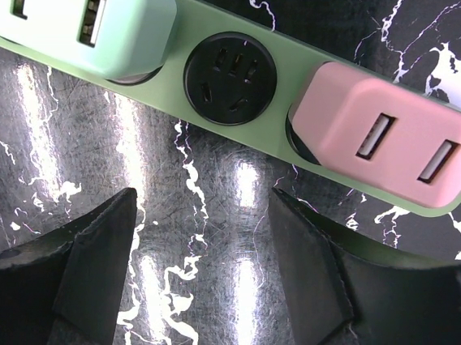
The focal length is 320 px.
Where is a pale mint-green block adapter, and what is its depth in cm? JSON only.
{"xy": [77, 9], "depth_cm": 7.5}
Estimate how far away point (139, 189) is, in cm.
18.7
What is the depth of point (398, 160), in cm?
8.0
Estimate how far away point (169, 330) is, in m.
0.23
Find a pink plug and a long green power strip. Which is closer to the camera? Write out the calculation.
Pink plug: pixel (368, 128), depth ≈ 7.8 cm
Long green power strip: pixel (200, 20), depth ≈ 11.8 cm
Comparison: 7.8 < 11.8
Closer to the camera: pink plug
